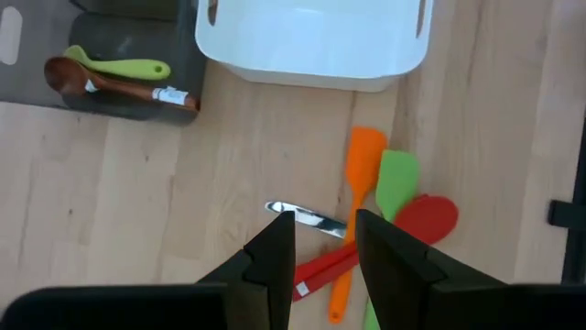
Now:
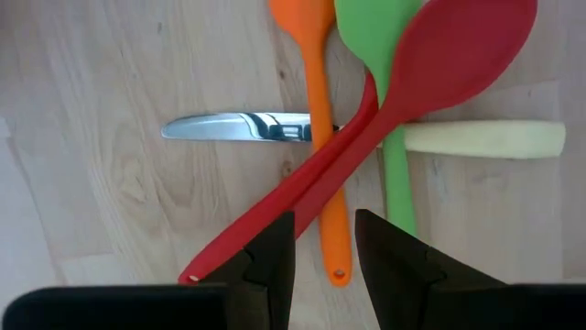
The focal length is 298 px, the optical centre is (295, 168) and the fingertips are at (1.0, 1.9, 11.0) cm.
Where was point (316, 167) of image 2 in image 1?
[343, 254]
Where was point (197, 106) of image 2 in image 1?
[289, 199]
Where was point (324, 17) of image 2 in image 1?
[370, 184]
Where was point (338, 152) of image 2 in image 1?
[356, 251]
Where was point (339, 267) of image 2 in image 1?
[336, 311]
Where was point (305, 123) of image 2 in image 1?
[343, 228]
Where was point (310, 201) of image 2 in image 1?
[332, 271]
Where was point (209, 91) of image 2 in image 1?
[297, 193]
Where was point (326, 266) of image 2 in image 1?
[329, 310]
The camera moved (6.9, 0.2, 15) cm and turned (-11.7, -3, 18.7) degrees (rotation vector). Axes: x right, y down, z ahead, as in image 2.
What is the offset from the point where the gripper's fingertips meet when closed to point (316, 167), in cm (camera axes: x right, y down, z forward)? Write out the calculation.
Same point in image 1: (343, 254)
Lens distortion: small
Corrected for the turn = (343, 254) rotated by (11.7, 3, -18.7) degrees = (372, 171)
Shift in x = 372 - 316 = 56 px
Pixels from centre = 372 - 295 = 77 px
Depth = (focal length · move right - pixels from centre · move ahead) / shift = (298 · 6.9 - 77 · 15) / 56 = (2056.2 - 1155) / 56 = 901.2 / 56 = 16.1 cm
Right of the camera = (x - centre x) · depth / focal length = (316 - 295) · 16.1 / 298 = 1.1 cm
Down from the camera = (y - centre y) · depth / focal length = (167 - 168) · 16.1 / 298 = -0.1 cm
From the fingertips = (right, down, depth) - fingertips = (1.1, -0.1, 16.1) - (1.0, 1.9, 11.0) = (0.1, -2.0, 5.1) cm
Would the fingertips close on that exact spot? no
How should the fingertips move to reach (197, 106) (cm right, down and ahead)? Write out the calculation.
Same point in image 1: (289, 199)
Lens distortion: small
Corrected for the turn = (289, 199) rotated by (11.7, 3, -18.7) degrees = (305, 137)
Shift in x = 305 - 197 = 108 px
Pixels from centre = 305 - 295 = 10 px
Depth = (focal length · move right - pixels from centre · move ahead) / shift = (298 · 6.9 - 10 · 15) / 108 = (2056.2 - 150) / 108 = 1906.2 / 108 = 17.7 cm
Right of the camera = (x - centre x) · depth / focal length = (197 - 295) · 17.7 / 298 = -5.8 cm
Down from the camera = (y - centre y) · depth / focal length = (106 - 168) · 17.7 / 298 = -3.7 cm
From the fingertips = (right, down, depth) - fingertips = (-5.8, -3.7, 17.7) - (1.0, 1.9, 11.0) = (-6.8, -5.6, 6.7) cm
Would the fingertips close on that exact spot? no
